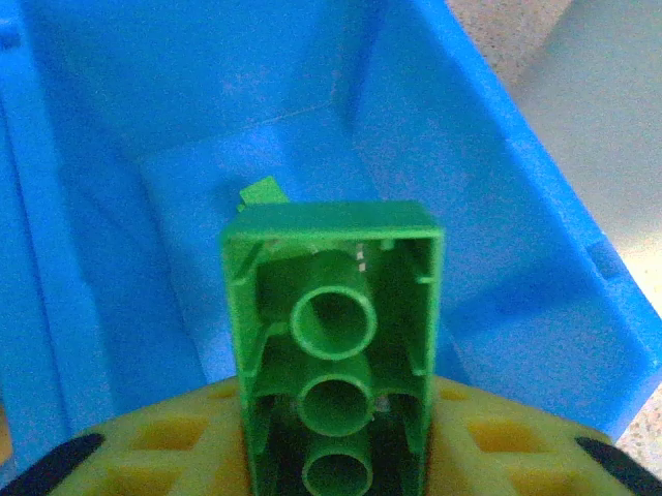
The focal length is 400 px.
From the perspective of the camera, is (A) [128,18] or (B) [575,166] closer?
(A) [128,18]

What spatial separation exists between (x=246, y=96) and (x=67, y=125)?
0.107 m

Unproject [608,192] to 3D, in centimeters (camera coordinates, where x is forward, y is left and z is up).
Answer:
(17.9, -12.5, 2.5)

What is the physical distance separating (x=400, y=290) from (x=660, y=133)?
0.467 ft

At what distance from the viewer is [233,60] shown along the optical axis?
0.645 feet

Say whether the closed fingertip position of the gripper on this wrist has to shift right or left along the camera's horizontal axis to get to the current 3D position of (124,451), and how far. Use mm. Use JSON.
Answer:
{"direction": "left", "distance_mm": 32}

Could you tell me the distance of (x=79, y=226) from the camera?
11.3 centimetres

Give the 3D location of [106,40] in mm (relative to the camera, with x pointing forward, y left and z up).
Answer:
(162, 92, 84)

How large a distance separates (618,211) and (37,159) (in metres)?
0.222

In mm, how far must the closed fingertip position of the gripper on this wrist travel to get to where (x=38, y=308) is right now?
77

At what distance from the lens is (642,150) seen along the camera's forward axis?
15.8cm

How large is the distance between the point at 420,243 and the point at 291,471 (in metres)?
0.057

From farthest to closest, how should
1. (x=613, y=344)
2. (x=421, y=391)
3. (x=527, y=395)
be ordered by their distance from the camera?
(x=527, y=395), (x=613, y=344), (x=421, y=391)

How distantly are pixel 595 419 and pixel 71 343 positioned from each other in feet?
0.533

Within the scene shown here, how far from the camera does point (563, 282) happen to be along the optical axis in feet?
0.424

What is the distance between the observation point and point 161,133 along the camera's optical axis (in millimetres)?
223

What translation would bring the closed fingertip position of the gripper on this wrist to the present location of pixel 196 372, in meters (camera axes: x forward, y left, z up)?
(0.089, 0.062, -0.023)

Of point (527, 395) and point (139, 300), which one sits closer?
point (139, 300)

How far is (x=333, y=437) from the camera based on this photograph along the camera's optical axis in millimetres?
76

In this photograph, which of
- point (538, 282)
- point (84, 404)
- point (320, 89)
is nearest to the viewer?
point (84, 404)

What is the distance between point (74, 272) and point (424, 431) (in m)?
0.092

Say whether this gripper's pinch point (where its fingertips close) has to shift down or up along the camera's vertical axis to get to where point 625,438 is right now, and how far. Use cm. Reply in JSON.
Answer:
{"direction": "down", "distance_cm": 6.7}

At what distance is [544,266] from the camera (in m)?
0.134

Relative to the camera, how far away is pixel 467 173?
6.20 inches

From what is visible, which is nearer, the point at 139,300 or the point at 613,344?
the point at 613,344

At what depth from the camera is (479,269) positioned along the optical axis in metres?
0.171

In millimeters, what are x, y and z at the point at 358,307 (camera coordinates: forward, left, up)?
(71, -5, -10)
